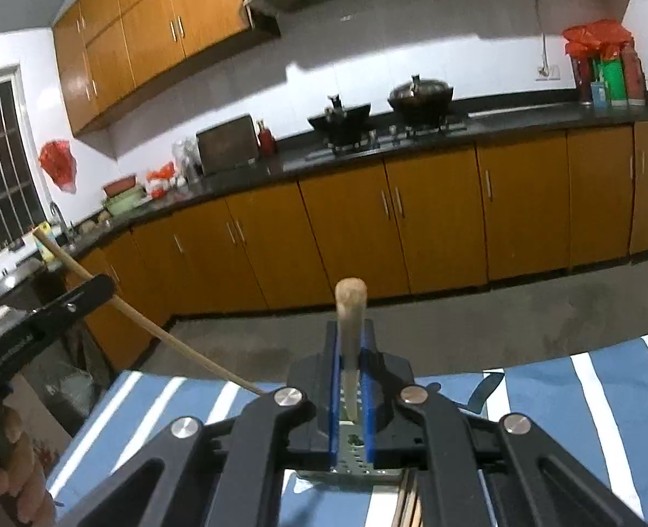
<question>Is it the case that the surface at x=530, y=13 lies farther from the camera than the surface at x=138, y=214? Return JSON.</question>
<answer>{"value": false}</answer>
<question>Is it the case that the surface at x=263, y=55 lies farther from the camera than the surface at x=398, y=513? Return JSON.</question>
<answer>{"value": true}</answer>
<question>Is it the case that the surface at x=183, y=379 lies farther from the camera than the surface at x=549, y=91? Return JSON.</question>
<answer>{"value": false}</answer>
<question>How far is the surface at x=306, y=264 from where the picture was taken in meters? Return JSON.</question>
<answer>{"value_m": 1.64}</answer>
